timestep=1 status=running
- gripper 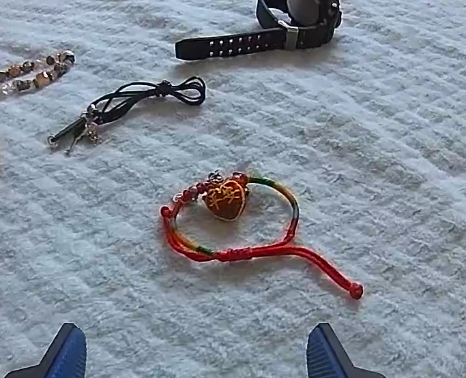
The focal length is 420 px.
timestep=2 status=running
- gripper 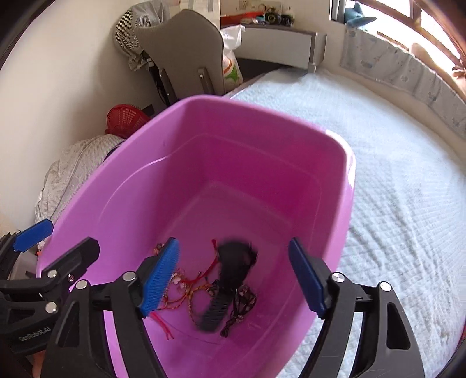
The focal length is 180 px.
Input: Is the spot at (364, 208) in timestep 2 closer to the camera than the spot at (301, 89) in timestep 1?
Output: No.
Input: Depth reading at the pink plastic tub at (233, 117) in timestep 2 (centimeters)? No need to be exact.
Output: 23 cm.
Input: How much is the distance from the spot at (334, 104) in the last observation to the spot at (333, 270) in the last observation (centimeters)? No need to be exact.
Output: 69 cm.
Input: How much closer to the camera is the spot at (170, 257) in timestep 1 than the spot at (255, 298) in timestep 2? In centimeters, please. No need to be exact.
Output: 6 cm.
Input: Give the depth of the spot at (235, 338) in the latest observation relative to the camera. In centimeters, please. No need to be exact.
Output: 22 cm.
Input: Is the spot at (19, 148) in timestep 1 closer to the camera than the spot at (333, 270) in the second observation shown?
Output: No.
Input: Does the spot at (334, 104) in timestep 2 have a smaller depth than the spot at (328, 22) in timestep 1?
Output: No.
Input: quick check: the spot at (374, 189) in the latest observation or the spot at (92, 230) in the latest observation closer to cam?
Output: The spot at (92, 230) in the latest observation.
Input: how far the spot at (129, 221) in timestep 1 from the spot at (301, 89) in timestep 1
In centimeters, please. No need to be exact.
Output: 14 cm.
